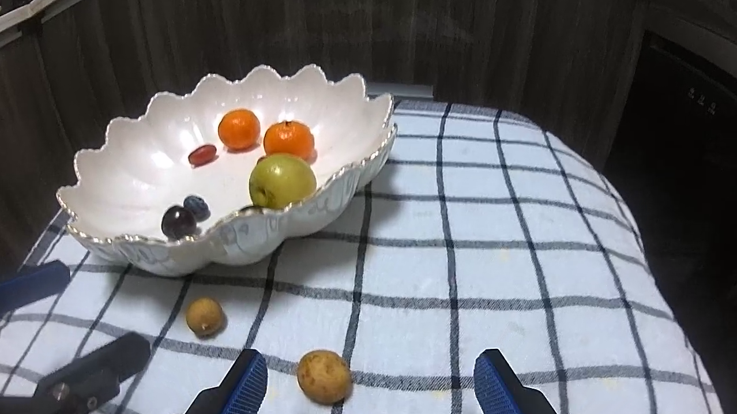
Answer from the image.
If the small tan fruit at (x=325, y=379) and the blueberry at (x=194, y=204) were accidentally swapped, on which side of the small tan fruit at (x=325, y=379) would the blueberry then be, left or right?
right
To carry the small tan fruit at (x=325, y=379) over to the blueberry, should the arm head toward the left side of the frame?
yes
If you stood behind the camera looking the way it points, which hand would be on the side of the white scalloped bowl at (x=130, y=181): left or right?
left
